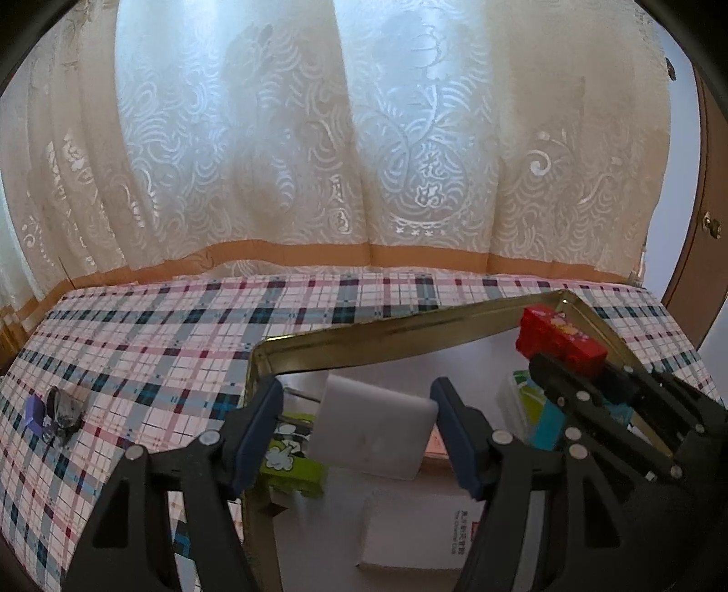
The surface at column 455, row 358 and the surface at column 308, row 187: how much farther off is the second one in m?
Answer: About 0.053 metres.
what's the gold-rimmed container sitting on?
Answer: a table with a plaid cloth
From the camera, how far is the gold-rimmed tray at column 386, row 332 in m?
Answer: About 0.195 metres.
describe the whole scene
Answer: A black gripper holds a white block-like object over an open gold-rimmed container with a few small packages in it, including a green one and a white one with printed text. The container sits on a plaid-covered table, with a small purple item and a dark item off to the left. Behind the table is a patterned cream curtain with an orange-brown hem, and part of a brown door shows at the right.
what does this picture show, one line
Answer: A wrist-camera view of a gripper holding a white object above an open container of small packages on a plaid tablecloth, in front of a cream curtain.
